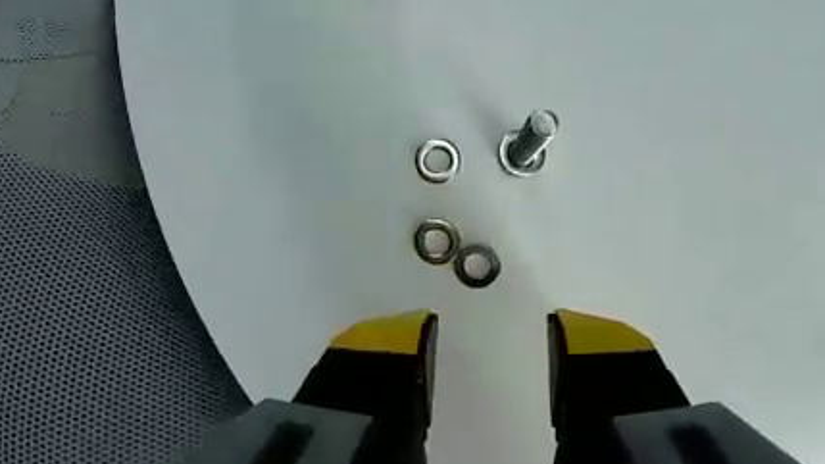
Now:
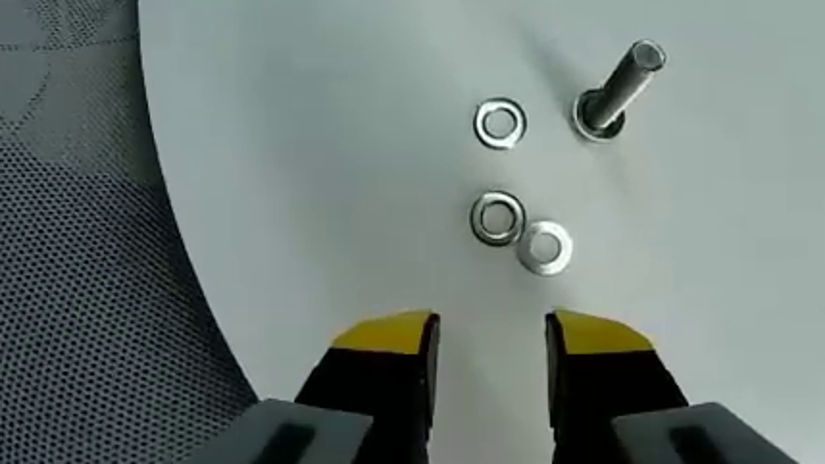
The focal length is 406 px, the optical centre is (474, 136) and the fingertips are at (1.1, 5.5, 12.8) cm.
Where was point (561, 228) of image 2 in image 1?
[492, 250]
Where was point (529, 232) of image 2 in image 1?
[464, 253]
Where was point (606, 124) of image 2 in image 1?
[528, 161]
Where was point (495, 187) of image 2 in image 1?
[434, 215]
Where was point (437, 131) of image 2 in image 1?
[384, 168]
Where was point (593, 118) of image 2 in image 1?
[516, 157]
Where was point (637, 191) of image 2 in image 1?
[561, 217]
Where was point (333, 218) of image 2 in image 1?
[299, 240]
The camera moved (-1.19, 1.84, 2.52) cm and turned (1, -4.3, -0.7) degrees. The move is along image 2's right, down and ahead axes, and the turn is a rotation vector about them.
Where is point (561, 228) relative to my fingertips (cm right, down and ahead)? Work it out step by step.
In image 1: (492, 250)
Lens distortion: small
Corrected for the turn = (492, 250) rotated by (-1, 4.3, 0.7) degrees = (521, 259)
Disparity in x = 521 - 561 = -40 px
Pixels from centre = 521 - 474 = 47 px
Depth = (focal length · move right - pixels from centre · move ahead) / disparity = (406 · (-1.19) - 47 · 2.52) / (-40) = (-483.14 - 118.44) / (-40) = -601.58 / (-40) = 15.0 cm
Right of the camera = (x - centre x) · depth / focal length = (561 - 474) · 15.0 / 406 = 3.2 cm
Down from the camera = (y - centre y) · depth / focal length = (228 - 136) · 15.0 / 406 = 3.4 cm
From the fingertips = (right, down, depth) - fingertips = (3.2, 3.4, 15.0) - (1.1, 5.5, 12.8) = (2.1, -2.1, 2.2) cm
Between the fingers? no
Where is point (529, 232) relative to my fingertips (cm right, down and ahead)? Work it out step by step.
In image 1: (464, 253)
Lens distortion: small
Corrected for the turn = (464, 253) rotated by (-1, 4.3, 0.7) degrees = (493, 261)
Disparity in x = 493 - 529 = -36 px
Pixels from centre = 493 - 474 = 19 px
Depth = (focal length · move right - pixels from centre · move ahead) / disparity = (406 · (-1.19) - 19 · 2.52) / (-36) = (-483.14 - 47.88) / (-36) = -531.02 / (-36) = 14.8 cm
Right of the camera = (x - centre x) · depth / focal length = (529 - 474) · 14.8 / 406 = 2.0 cm
Down from the camera = (y - centre y) · depth / focal length = (232 - 136) · 14.8 / 406 = 3.5 cm
From the fingertips = (right, down, depth) - fingertips = (2.0, 3.5, 14.8) - (1.1, 5.5, 12.8) = (0.9, -2.0, 2.0) cm
Between the fingers? no
